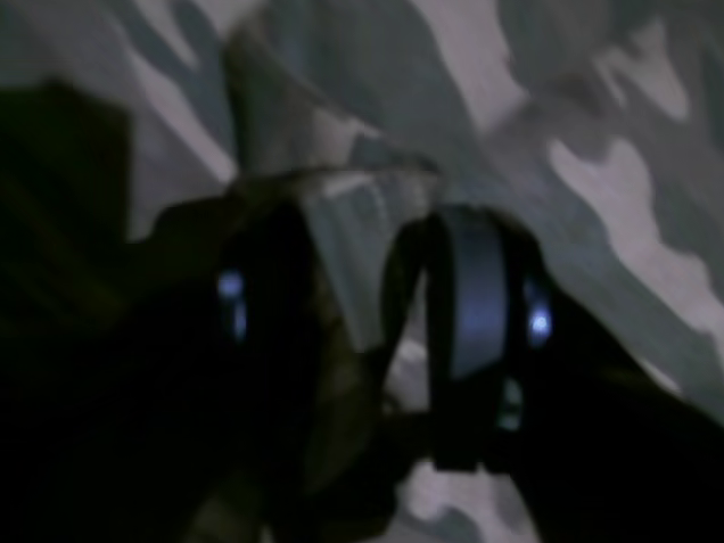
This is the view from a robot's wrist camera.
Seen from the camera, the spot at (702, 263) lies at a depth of 6.2 inches.
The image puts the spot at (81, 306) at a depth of 5.6 inches.
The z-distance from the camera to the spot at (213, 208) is 5.6 inches.
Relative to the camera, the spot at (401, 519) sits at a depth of 6.0 inches.
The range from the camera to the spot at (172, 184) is 5.6 inches.
